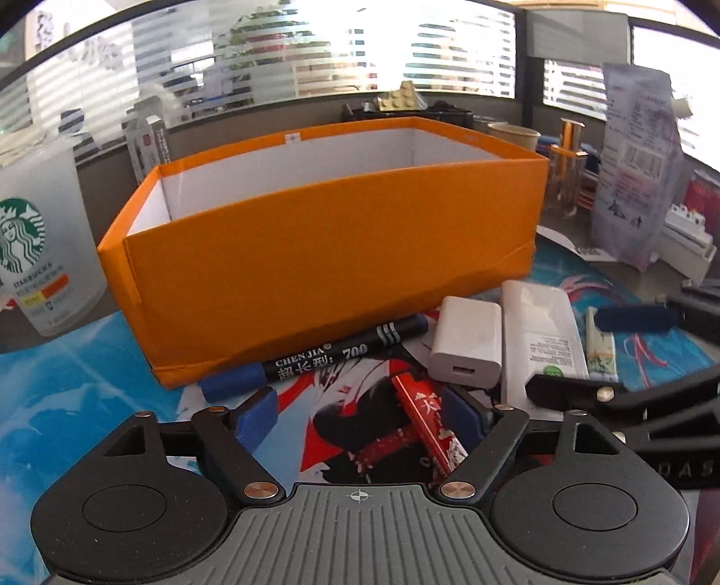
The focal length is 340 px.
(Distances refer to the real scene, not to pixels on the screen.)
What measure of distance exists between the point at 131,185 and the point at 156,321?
1.263 feet

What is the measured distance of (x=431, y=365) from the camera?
178 mm

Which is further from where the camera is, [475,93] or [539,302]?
[475,93]

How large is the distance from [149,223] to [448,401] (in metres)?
0.24

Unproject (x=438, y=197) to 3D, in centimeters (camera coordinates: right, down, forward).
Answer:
(4.3, -6.3, 17.5)

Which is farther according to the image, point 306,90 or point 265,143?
point 306,90

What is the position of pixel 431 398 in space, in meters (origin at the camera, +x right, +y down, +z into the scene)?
(0.037, 0.046, 0.172)

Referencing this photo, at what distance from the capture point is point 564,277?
10.12 inches

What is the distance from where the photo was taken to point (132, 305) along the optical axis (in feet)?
0.47

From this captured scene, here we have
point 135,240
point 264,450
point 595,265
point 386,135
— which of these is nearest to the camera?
point 135,240

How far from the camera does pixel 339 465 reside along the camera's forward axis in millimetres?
150

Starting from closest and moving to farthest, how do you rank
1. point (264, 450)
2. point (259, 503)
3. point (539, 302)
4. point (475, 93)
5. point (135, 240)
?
point (259, 503), point (135, 240), point (264, 450), point (539, 302), point (475, 93)

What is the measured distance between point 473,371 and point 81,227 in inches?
14.49

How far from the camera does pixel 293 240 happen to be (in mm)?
159

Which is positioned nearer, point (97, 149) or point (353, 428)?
point (353, 428)

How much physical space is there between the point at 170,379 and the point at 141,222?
112 millimetres

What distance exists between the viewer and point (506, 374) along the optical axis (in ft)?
0.55

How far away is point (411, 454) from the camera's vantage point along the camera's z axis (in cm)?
15.2

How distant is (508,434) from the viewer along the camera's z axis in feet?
0.26

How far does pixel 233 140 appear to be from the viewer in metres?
0.42

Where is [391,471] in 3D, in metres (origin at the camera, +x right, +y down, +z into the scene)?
(0.014, 0.076, 0.146)

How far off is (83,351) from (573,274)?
0.44 m

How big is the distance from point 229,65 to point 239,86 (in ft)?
0.12
